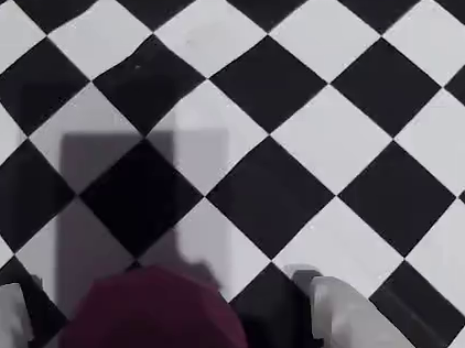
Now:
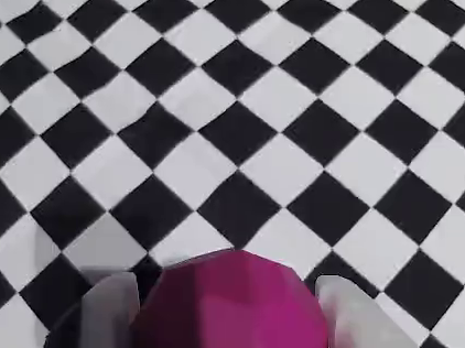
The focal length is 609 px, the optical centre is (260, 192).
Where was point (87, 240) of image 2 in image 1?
[49, 237]
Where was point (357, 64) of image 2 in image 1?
out of view
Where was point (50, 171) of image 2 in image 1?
[0, 136]
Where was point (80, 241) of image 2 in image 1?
[39, 239]
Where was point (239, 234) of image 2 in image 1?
[271, 234]
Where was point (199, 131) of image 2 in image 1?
[212, 79]
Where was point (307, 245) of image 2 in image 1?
[370, 252]
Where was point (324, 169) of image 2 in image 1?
[392, 139]
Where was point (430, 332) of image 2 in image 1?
out of view
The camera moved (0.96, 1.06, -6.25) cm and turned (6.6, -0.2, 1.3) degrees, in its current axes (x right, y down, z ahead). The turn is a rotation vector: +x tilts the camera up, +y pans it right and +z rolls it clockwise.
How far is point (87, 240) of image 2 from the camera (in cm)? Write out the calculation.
Match in image 1: (49, 237)
Lens distortion: too large to triangulate
Depth by eye ≈ 18.8 cm
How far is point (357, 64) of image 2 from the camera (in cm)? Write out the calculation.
Match in image 1: out of view, so can't triangulate
Depth by eye ≈ 21.9 cm
